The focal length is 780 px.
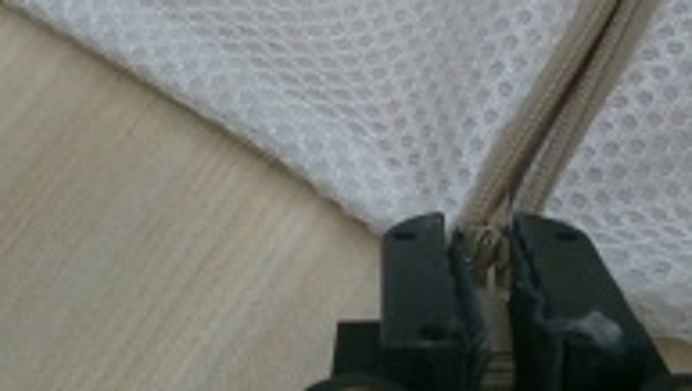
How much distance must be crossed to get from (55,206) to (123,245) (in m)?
0.017

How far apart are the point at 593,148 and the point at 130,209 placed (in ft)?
0.308

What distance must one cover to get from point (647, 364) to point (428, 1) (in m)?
0.120

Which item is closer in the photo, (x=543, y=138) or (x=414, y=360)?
(x=414, y=360)

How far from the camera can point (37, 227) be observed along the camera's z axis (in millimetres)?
161

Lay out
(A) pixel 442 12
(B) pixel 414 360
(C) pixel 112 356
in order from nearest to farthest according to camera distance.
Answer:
(B) pixel 414 360, (C) pixel 112 356, (A) pixel 442 12

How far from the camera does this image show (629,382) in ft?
0.232

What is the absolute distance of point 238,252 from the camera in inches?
6.24

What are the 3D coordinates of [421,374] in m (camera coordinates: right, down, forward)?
(0.008, 0.018, 0.076)

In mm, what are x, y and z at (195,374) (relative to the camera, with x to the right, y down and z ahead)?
(-28, 34, 148)

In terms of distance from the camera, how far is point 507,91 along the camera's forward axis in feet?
0.509

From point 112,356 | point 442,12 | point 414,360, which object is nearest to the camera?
point 414,360

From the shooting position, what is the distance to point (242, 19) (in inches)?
6.89

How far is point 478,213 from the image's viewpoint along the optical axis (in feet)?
0.473

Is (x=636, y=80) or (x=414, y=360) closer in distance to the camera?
(x=414, y=360)

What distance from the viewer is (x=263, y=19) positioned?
17.5cm

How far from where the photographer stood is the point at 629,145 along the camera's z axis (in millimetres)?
153

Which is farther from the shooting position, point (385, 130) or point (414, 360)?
point (385, 130)

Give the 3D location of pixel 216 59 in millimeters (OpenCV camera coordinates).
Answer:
(-27, -29, 170)

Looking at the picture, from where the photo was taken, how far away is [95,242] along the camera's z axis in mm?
159

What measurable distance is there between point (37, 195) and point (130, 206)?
0.019 metres

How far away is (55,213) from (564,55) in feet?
0.355
